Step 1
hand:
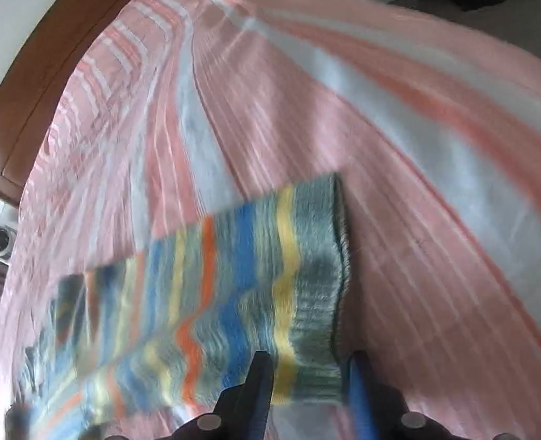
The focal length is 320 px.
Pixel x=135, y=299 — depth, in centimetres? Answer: 23.0
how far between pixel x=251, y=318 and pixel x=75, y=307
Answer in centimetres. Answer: 26.5
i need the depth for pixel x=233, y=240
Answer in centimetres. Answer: 18.0
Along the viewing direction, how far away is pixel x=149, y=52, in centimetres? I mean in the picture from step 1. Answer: 94.4
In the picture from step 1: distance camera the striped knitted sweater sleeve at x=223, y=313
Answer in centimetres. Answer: 15.5
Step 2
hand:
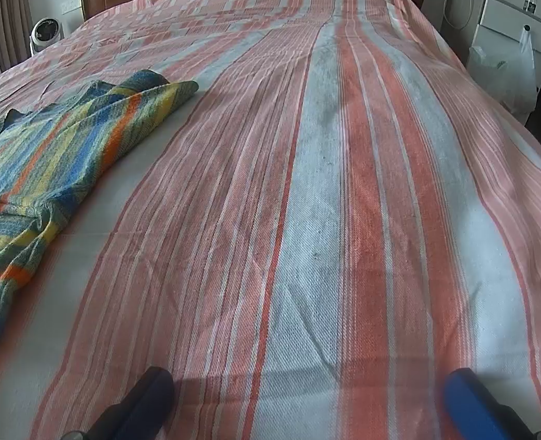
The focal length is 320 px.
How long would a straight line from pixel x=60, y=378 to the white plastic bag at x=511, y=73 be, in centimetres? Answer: 158.7
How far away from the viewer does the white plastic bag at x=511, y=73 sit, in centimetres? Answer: 98.6
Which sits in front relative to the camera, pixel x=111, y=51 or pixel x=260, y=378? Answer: pixel x=260, y=378
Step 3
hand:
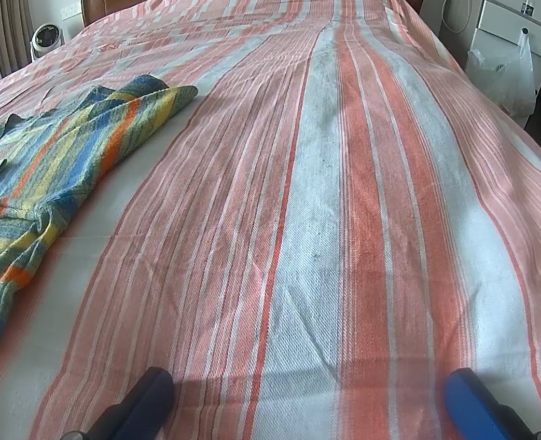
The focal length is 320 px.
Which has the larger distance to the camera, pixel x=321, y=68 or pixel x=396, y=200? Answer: pixel x=321, y=68
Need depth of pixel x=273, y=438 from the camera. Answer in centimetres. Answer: 7.9
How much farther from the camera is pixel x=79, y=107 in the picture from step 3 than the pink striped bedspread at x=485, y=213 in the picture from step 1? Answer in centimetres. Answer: 17.5
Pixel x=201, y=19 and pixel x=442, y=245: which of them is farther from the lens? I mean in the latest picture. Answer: pixel x=201, y=19
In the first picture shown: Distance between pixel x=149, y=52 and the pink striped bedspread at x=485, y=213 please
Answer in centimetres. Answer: 114.1
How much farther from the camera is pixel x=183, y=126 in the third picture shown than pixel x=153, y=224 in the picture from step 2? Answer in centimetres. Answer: 8.4
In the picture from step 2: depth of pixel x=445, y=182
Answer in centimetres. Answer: 16.0
